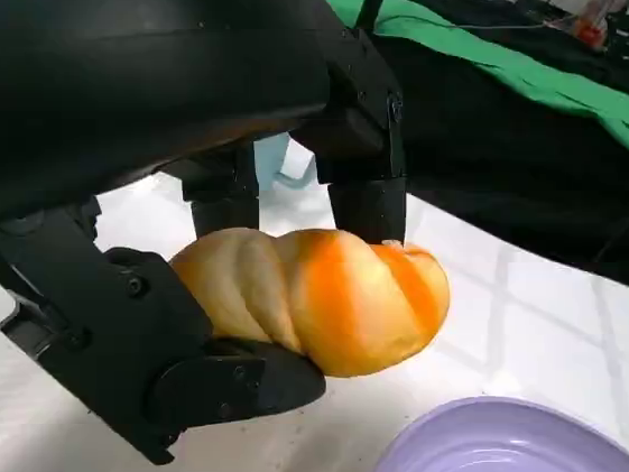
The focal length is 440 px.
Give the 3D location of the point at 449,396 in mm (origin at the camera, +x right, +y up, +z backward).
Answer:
(78, -93, -253)

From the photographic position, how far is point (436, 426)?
0.204 meters

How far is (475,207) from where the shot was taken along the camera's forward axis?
0.662 m

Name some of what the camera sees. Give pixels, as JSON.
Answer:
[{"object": "bread", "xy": [320, 301]}]

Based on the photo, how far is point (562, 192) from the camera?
60.6 cm

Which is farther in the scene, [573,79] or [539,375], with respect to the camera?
[573,79]

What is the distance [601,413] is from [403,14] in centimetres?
59.7

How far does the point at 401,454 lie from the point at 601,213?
0.560m

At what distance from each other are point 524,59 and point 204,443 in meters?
0.655

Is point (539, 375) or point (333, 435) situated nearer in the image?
point (333, 435)

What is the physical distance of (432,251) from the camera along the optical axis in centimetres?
36.9

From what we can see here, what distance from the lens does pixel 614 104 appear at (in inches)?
23.91

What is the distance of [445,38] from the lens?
24.25 inches

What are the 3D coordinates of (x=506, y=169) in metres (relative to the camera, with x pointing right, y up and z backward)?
(0.278, 0.096, -0.624)

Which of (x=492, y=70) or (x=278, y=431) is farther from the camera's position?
(x=492, y=70)

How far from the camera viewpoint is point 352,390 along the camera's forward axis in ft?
0.777

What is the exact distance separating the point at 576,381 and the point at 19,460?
316 millimetres

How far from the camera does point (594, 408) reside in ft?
0.915
